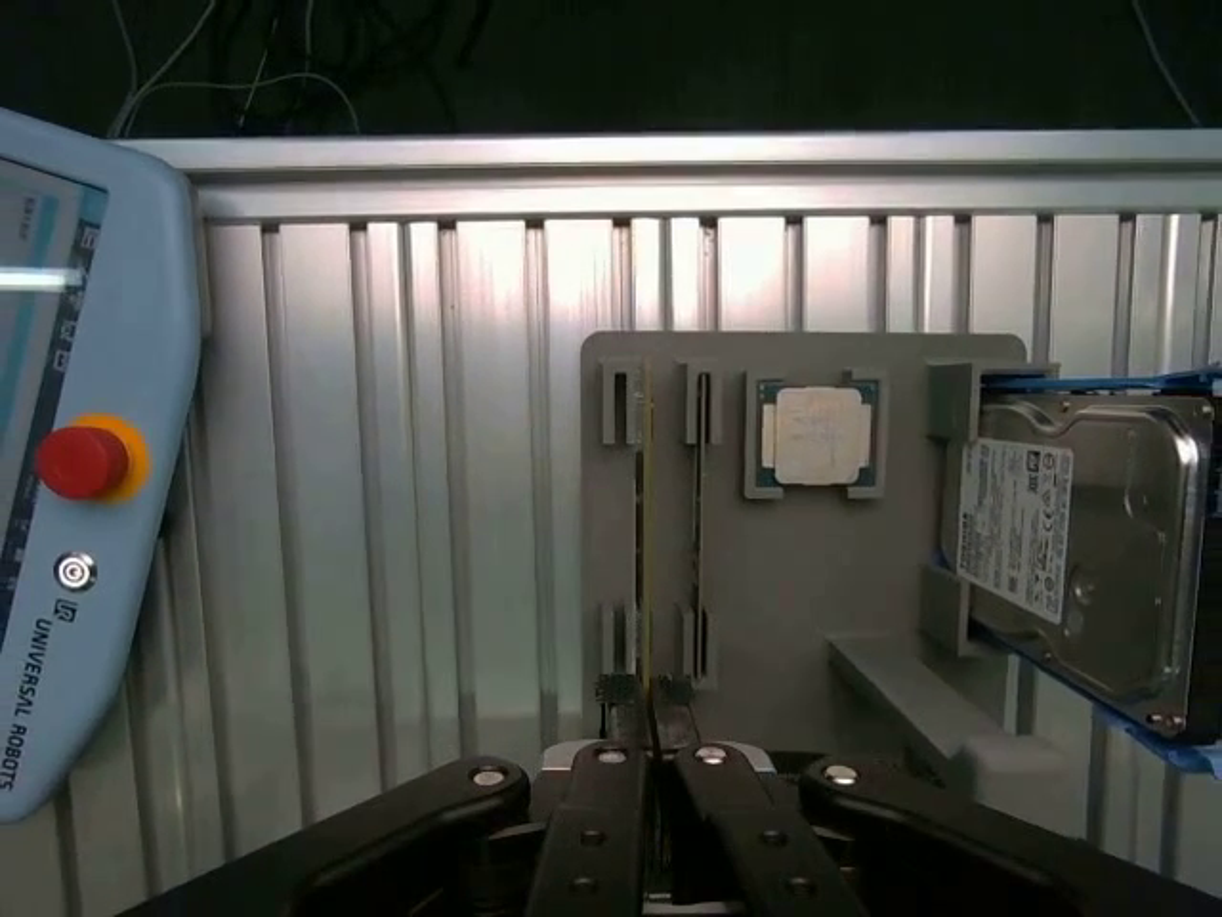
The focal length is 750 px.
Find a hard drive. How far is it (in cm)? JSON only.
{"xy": [1083, 530], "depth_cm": 24.9}
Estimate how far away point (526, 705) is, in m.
0.363
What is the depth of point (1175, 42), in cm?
112.7
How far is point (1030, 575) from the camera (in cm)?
27.8
